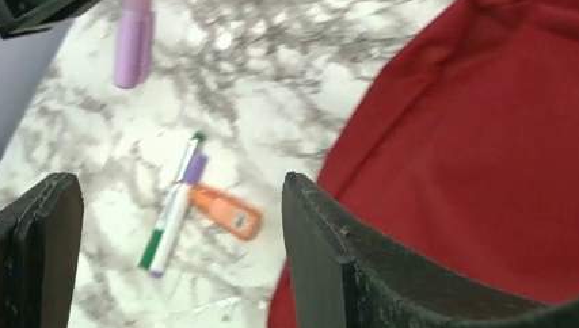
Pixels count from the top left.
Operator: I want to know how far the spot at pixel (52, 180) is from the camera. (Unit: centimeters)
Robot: The camera is 12.7 cm from the spot at pixel (52, 180).
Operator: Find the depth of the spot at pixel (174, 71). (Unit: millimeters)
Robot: It's about 621 mm away.
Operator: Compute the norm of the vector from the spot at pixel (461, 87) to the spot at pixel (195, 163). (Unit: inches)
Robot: Estimated: 11.0 in.
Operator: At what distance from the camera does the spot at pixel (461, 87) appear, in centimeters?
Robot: Estimated at 36.3 cm.
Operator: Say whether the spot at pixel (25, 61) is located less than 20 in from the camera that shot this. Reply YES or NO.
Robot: NO
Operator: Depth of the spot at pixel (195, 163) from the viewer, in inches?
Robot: Maybe 22.1 in.
